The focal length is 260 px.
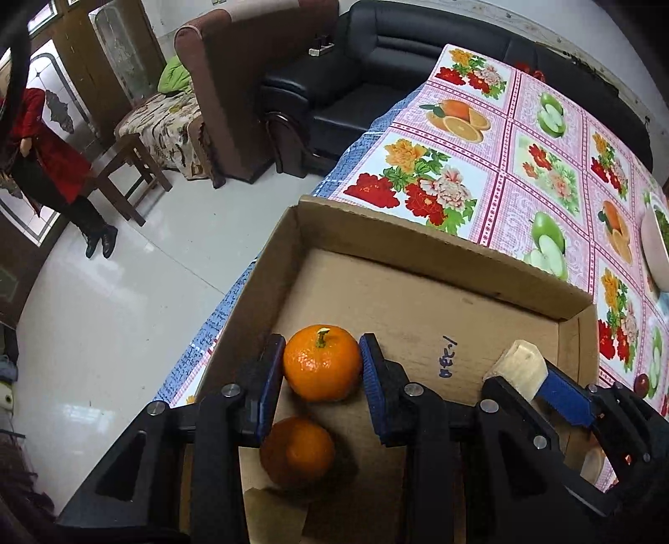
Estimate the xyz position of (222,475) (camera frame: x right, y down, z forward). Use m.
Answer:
(-0.023, 0.047, 0.044)

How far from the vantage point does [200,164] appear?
128.9 centimetres

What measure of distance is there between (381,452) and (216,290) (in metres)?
1.066

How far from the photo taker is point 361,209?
0.409 ft

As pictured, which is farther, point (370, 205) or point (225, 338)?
point (370, 205)

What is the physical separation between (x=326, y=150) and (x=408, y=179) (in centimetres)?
95.7

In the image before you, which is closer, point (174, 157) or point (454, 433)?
point (454, 433)

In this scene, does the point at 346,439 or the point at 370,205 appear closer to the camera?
the point at 346,439

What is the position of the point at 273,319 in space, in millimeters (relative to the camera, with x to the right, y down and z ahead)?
(-27, 25, 141)

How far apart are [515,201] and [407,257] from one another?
0.442 ft

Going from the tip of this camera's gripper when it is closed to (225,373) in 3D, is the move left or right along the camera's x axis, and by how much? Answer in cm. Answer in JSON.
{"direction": "left", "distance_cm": 4.4}

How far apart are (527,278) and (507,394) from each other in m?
0.065

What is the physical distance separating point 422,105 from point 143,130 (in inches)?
73.03

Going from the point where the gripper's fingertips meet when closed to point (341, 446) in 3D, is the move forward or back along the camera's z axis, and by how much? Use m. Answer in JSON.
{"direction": "back", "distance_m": 0.022}

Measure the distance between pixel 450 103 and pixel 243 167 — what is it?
1.177 metres

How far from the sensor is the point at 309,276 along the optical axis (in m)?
0.153

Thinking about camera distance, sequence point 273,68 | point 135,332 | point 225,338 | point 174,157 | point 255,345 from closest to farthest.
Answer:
point 225,338 → point 255,345 → point 273,68 → point 135,332 → point 174,157

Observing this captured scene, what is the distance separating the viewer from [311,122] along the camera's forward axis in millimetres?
926

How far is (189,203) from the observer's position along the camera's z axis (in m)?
1.343

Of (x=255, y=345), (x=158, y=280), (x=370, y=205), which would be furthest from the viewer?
(x=158, y=280)

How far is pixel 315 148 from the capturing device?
105.4 centimetres

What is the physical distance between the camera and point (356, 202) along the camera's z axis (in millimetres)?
180

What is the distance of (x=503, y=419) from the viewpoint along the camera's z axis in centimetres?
5.5

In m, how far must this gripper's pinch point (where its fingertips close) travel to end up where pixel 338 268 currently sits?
0.046

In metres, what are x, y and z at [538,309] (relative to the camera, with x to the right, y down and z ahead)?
(0.141, 0.023, 0.123)

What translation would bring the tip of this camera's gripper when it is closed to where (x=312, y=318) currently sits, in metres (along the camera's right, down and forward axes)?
(-0.005, -0.011, 0.011)

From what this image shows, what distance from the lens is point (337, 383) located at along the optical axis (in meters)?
0.099
